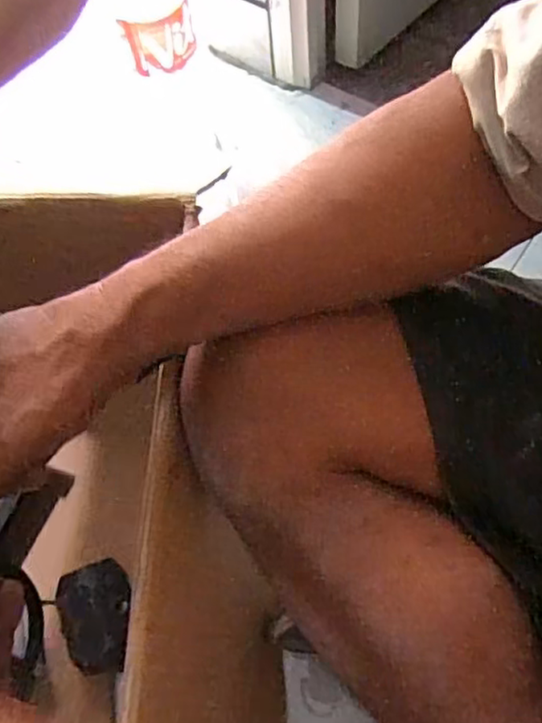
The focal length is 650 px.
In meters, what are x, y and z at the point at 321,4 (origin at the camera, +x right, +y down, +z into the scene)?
(0.062, -0.441, 0.771)

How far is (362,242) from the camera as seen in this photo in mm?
333

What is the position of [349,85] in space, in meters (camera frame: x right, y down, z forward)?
(0.111, -0.389, 0.887)

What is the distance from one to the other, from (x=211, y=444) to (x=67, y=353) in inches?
4.61

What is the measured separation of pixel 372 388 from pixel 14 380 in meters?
0.190

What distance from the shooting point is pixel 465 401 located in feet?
1.466

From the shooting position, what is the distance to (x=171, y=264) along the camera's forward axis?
0.989 feet

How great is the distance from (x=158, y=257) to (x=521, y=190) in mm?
183

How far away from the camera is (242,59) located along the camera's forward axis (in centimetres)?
84.0

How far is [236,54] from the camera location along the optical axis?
2.741ft

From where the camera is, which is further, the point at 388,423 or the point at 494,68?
the point at 388,423

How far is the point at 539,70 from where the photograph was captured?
264mm

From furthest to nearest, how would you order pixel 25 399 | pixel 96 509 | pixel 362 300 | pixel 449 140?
pixel 96 509
pixel 362 300
pixel 449 140
pixel 25 399

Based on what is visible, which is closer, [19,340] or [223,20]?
[19,340]

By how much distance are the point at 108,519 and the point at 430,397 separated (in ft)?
1.025

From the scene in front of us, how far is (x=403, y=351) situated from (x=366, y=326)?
0.027 metres

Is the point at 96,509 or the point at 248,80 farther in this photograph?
the point at 248,80

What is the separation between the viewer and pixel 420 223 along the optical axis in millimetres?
335

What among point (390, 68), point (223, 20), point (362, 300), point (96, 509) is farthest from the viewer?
point (390, 68)

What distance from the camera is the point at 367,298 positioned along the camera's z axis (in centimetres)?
35.4

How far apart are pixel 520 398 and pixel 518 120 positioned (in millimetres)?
220

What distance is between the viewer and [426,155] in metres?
0.316

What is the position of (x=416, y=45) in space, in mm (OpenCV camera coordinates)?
(208, -450, 891)
